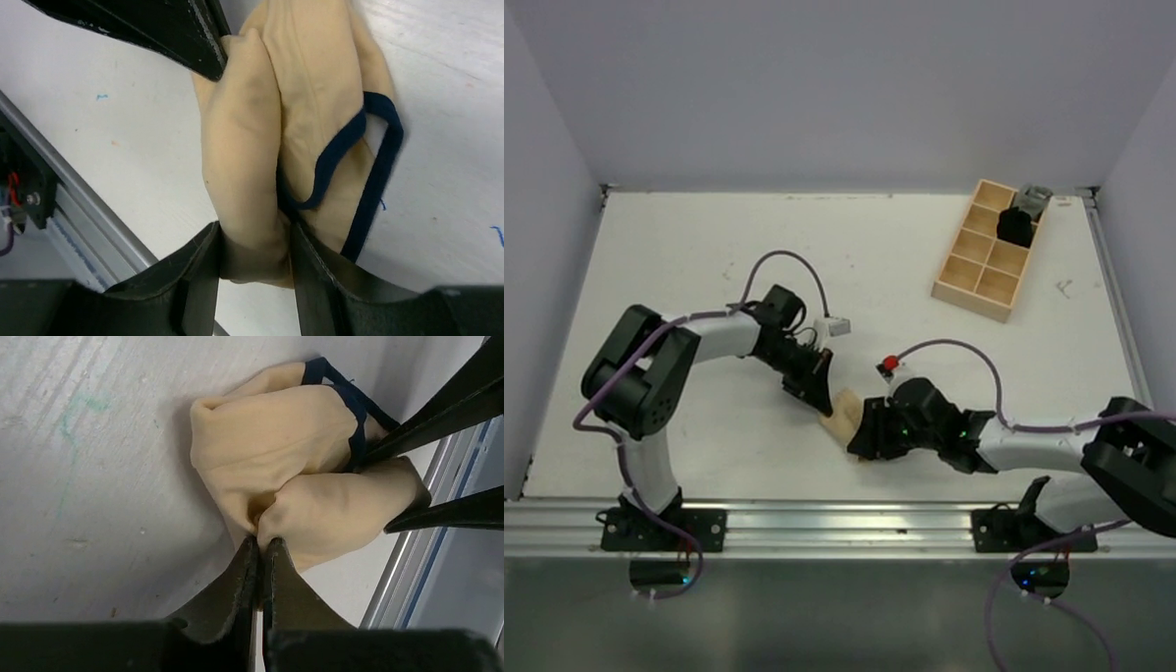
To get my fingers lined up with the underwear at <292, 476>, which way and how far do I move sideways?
1.0cm to the right.

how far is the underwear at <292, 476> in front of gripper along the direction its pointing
Roughly 1.5cm.

